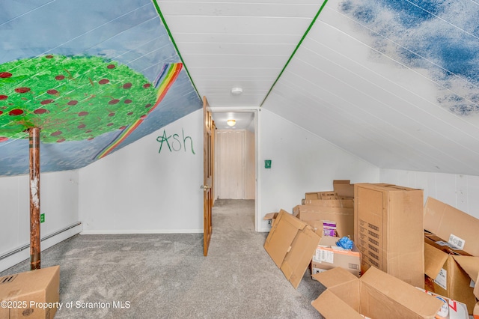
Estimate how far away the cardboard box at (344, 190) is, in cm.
303.1
